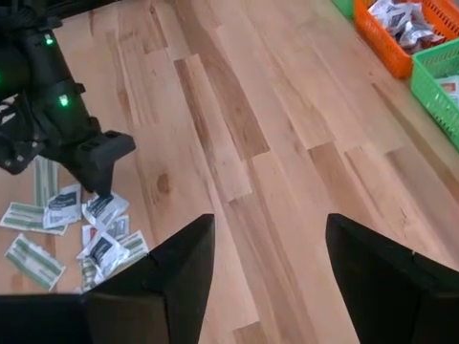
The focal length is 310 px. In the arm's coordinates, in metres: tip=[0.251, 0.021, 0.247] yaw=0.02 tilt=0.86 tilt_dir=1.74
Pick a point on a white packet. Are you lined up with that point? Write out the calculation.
White packet: pixel (102, 208)
Going straight down, the gripper lands at: (295, 299)
Gap right in the image ~ -0.245 m
Gap up in the image ~ 0.113 m
Image right, in the arm's axes = (cos(yaw), sin(yaw)) = (cos(0.02), sin(0.02)) = (1.000, 0.020)
Image up, in the arm's axes = (-sin(yaw), cos(yaw)) = (-0.020, 1.000)
Move = gap right * image right + gap up * image up = -0.245 * (1.000, 0.020) + 0.113 * (-0.020, 1.000) = (-0.247, 0.108) m
Goal = tip + move = (0.251, 0.021) + (-0.247, 0.108) = (0.004, 0.129) m
Length of the move = sqrt((-0.247)**2 + 0.108**2) = 0.270 m
Lined up (within 0.02 m)? 0.270 >= 0.02, so no
